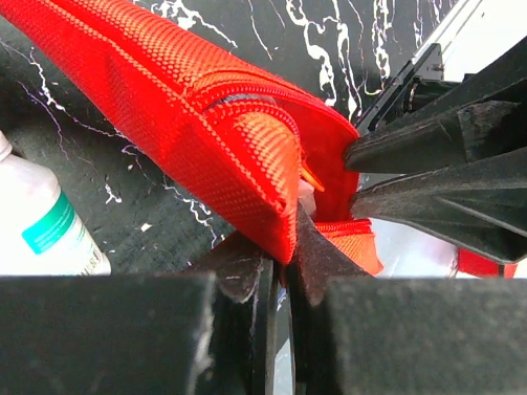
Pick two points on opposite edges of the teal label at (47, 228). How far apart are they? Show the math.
Real span ≈ 2.5 cm
Endpoints: (30, 247), (70, 205)
Span in the image = √((70 - 30)² + (247 - 205)²) = 58 px
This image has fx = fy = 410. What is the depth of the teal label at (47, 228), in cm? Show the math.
Distance from the camera = focal length · real span / span in the image = 410 · 2.5 / 58 = 17.7 cm
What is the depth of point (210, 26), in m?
0.28
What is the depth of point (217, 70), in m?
0.12
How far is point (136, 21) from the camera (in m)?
0.11
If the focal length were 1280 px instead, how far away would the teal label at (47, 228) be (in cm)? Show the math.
Distance from the camera = focal length · real span / span in the image = 1280 · 2.5 / 58 = 55.2 cm
